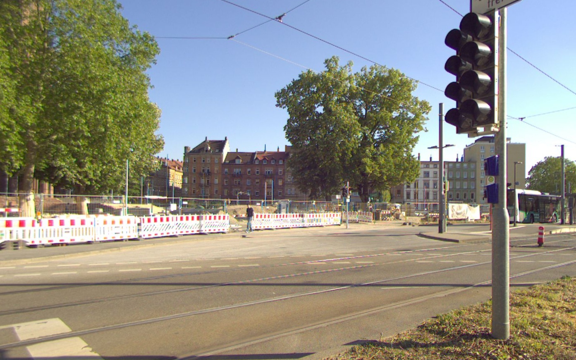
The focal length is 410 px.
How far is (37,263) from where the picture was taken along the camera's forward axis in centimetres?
1057

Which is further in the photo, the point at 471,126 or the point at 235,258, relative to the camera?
the point at 235,258

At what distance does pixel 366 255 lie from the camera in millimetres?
11841

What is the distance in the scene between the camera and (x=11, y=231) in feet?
70.7

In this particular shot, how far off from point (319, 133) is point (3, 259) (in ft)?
135

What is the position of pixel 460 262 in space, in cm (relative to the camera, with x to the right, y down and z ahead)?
(466, 214, 1077)

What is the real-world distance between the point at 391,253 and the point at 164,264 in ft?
21.6

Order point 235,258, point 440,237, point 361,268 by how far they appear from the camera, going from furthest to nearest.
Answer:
point 440,237, point 235,258, point 361,268

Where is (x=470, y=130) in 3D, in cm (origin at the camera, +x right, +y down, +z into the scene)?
(196, -51, 433)

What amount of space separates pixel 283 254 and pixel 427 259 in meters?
4.05

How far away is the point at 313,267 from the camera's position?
9562 mm

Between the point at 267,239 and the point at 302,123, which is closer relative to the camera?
the point at 267,239

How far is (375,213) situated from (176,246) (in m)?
35.8

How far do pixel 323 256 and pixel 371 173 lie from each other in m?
46.9

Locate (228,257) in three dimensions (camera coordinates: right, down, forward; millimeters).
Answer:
(-1672, 2085, 11400)

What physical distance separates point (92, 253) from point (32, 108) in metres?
17.4

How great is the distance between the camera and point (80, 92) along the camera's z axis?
89.8ft

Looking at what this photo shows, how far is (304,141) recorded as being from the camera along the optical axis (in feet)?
196

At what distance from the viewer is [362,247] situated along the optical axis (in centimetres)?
1396

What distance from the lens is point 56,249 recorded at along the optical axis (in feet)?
42.2

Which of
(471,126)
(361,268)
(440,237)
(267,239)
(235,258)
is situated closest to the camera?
(471,126)

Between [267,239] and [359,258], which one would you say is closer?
[359,258]

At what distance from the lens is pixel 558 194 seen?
36.5 metres
